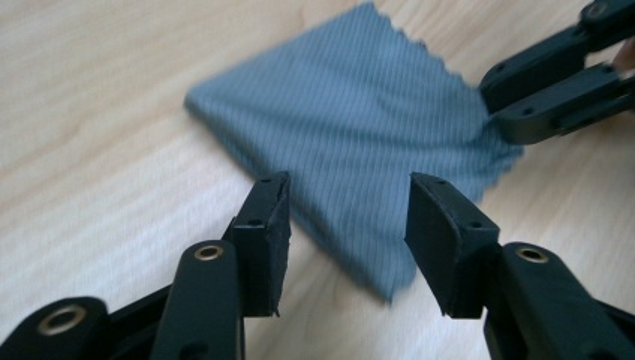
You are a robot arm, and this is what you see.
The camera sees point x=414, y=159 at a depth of 6 in.
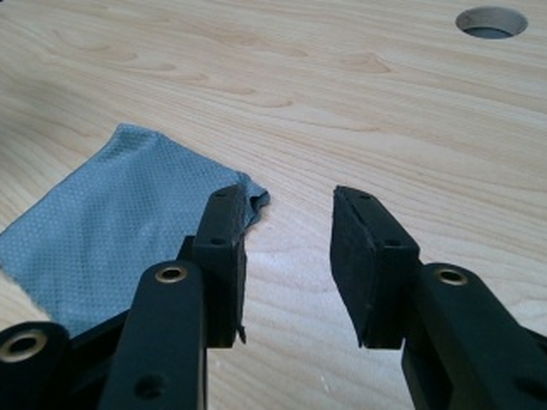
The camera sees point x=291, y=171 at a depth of 9 in.
